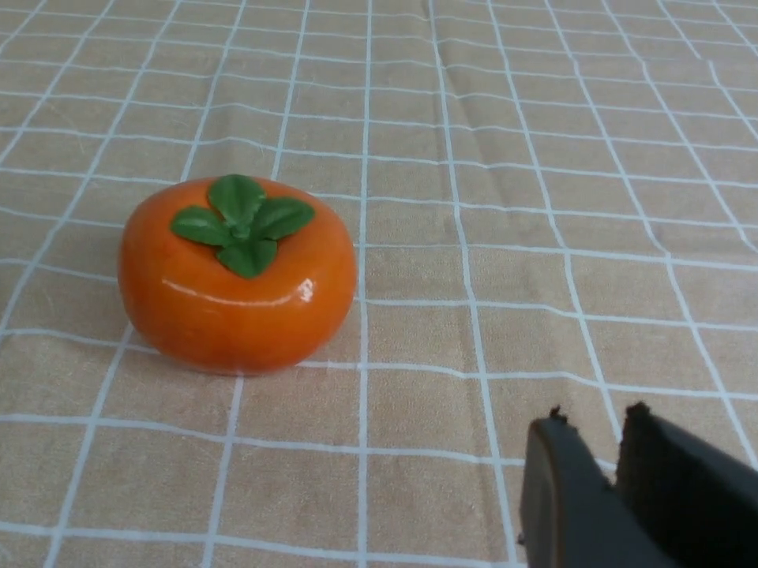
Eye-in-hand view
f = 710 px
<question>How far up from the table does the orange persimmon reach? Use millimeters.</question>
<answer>59</answer>
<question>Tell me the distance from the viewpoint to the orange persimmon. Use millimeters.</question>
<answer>242</answer>
